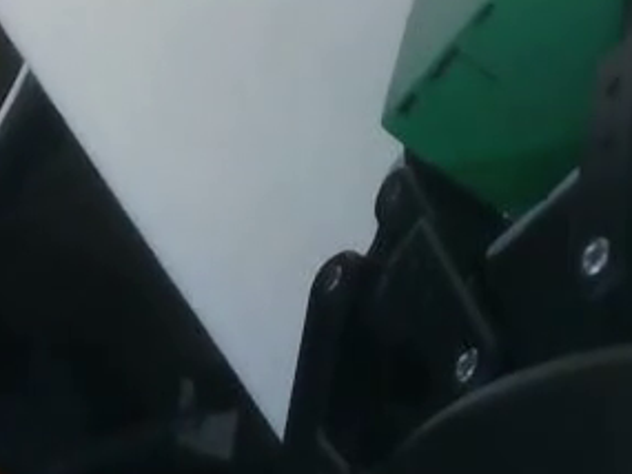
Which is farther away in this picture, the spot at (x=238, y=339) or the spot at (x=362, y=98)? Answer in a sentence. Of the spot at (x=238, y=339) and the spot at (x=362, y=98), the more distant from the viewpoint is the spot at (x=238, y=339).
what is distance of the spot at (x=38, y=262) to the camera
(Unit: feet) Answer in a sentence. The estimated depth of the spot at (x=38, y=262) from the camera is 5.5 feet.
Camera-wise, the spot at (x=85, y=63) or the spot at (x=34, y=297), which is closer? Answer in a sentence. Comparing how far the spot at (x=85, y=63) and the spot at (x=34, y=297) are from the camera, the nearer is the spot at (x=85, y=63).
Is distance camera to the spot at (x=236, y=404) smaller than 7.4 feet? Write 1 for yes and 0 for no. 1
